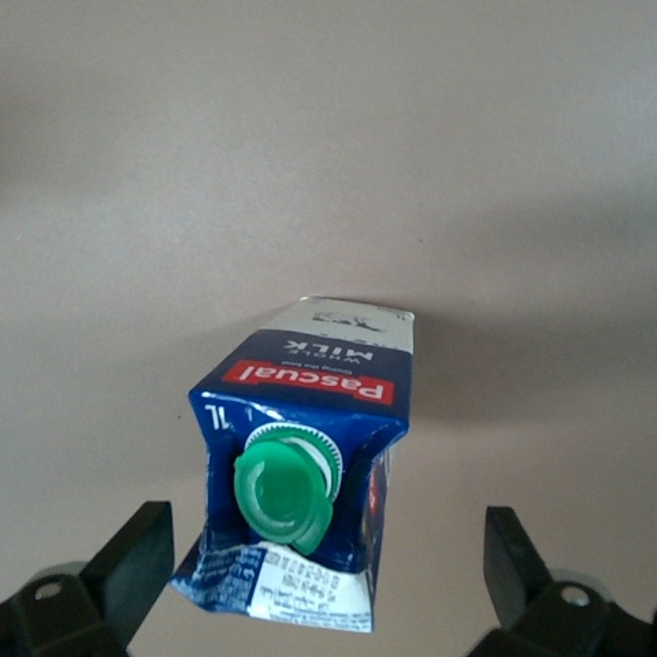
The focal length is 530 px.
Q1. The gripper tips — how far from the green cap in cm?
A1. 3.1

